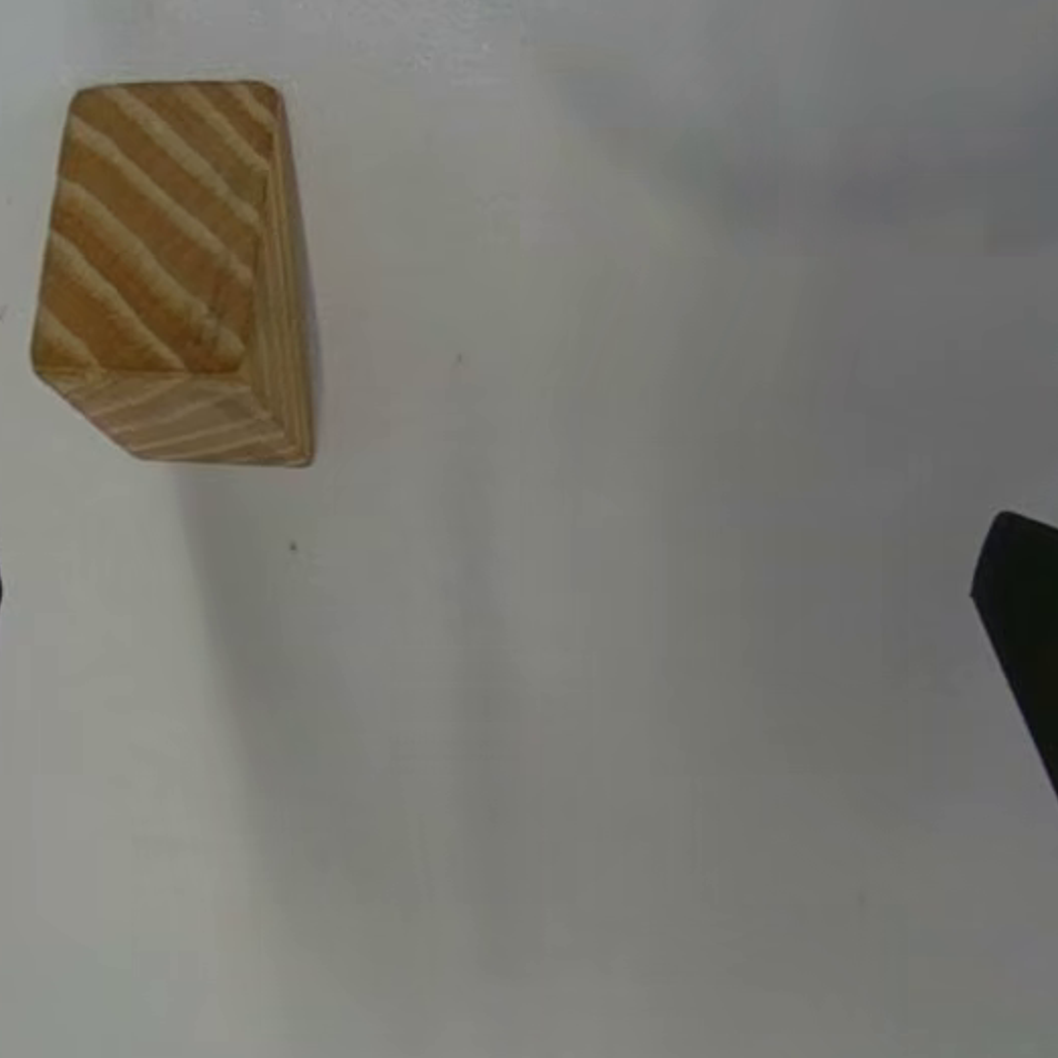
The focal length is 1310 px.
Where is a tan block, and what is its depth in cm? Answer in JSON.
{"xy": [170, 346], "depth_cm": 13.9}
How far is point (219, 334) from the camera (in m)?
0.14
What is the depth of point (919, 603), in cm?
16.4
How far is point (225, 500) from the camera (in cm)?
17.5
